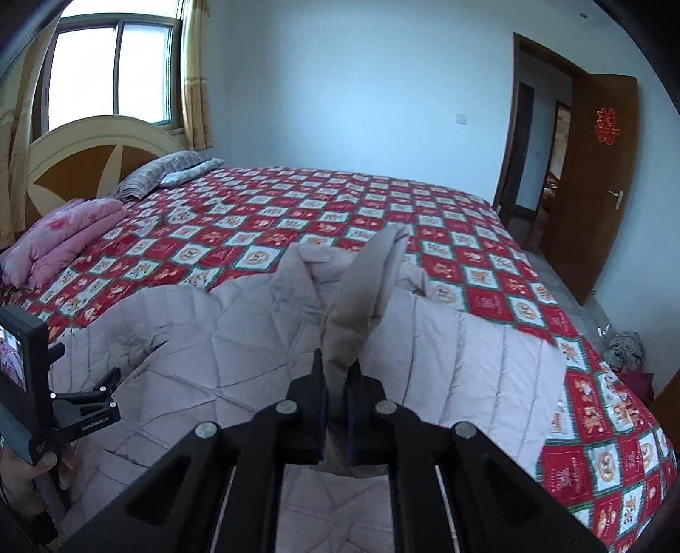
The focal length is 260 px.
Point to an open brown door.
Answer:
(595, 179)

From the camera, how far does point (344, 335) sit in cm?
10.3

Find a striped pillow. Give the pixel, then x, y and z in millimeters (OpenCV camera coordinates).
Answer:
(157, 175), at (-922, -610, 1053)

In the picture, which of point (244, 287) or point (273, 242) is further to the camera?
point (273, 242)

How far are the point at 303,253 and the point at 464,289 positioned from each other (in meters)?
0.324

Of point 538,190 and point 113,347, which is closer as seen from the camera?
point 113,347

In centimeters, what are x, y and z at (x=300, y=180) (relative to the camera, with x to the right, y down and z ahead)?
(-14.4, -50.5, 111.6)

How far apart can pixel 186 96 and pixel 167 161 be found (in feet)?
2.298

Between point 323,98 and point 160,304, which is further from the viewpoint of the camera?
point 323,98

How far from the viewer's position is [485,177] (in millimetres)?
1803

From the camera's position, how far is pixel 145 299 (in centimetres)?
35.0

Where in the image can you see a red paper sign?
[607,126]

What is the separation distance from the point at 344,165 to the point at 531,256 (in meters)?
2.033

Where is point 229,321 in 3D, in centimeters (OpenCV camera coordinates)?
(-14.5, 4.5, 34.8)

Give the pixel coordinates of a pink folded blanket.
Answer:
(64, 238)

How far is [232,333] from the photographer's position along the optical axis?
332 millimetres

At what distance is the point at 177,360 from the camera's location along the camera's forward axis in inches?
10.79

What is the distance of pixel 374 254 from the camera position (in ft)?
0.425

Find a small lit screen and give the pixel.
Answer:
(13, 357)

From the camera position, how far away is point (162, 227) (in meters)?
0.673

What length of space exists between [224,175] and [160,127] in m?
0.713

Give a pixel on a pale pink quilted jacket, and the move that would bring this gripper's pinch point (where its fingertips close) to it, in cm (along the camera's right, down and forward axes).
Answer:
(238, 340), offset (-12.4, 3.0, 19.4)

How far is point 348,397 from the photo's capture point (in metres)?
0.085
